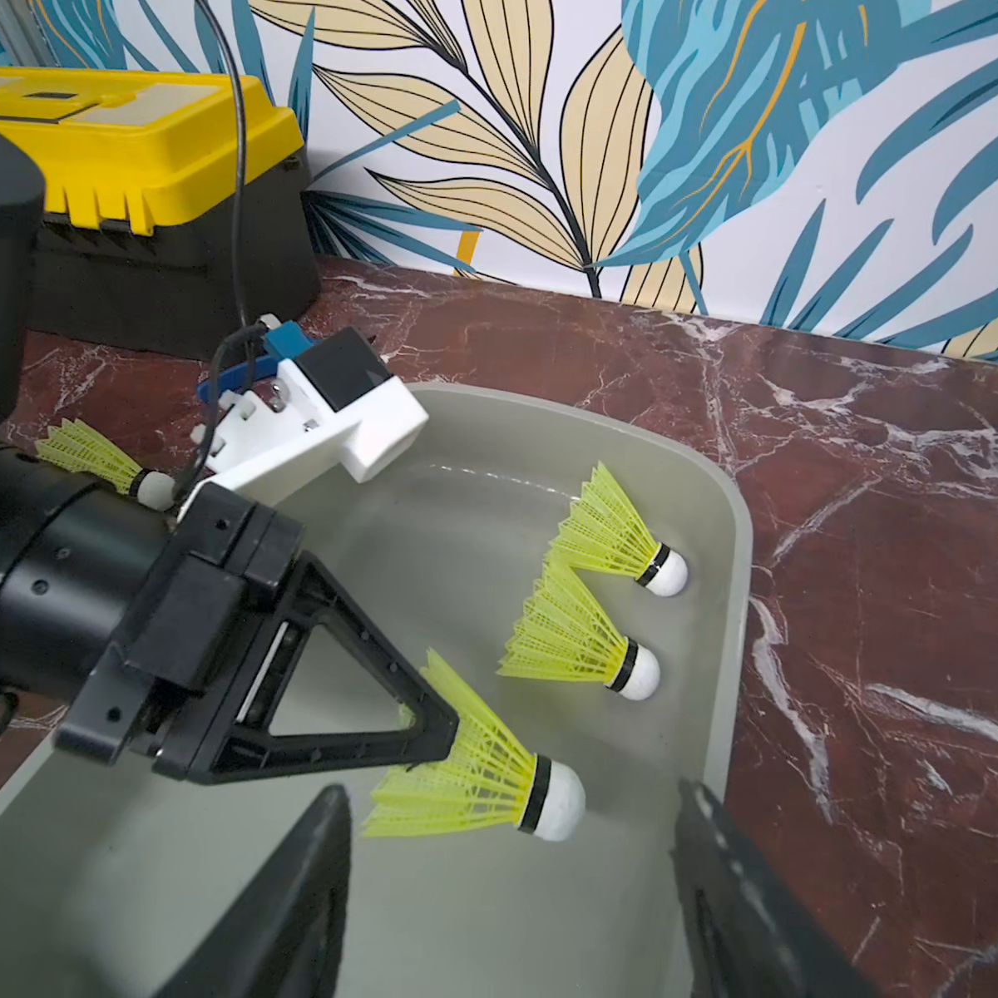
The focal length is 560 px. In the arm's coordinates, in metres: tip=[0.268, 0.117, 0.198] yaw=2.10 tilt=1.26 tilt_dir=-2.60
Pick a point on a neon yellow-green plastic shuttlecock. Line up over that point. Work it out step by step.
Neon yellow-green plastic shuttlecock: pixel (484, 778)
Where the gripper would land: (523, 983)
Error right in the image: about -0.013 m
Error up in the image: about 0.047 m
Image right, in the arm's axes = (cos(yaw), sin(yaw)) = (cos(2.10), sin(2.10)) = (-0.505, 0.863)
Image up, in the arm's axes = (-sin(yaw), cos(yaw)) = (-0.863, -0.505)
Move = error right * image right + error up * image up = -0.013 * (-0.505, 0.863) + 0.047 * (-0.863, -0.505) = (-0.034, -0.035) m
Target = tip + move = (0.268, 0.117) + (-0.034, -0.035) = (0.234, 0.082) m
Distance to move = sqrt((-0.034)^2 + (-0.035)^2) = 0.049 m
Lined up before moving (within 0.02 m)? 0.049 >= 0.02, so no
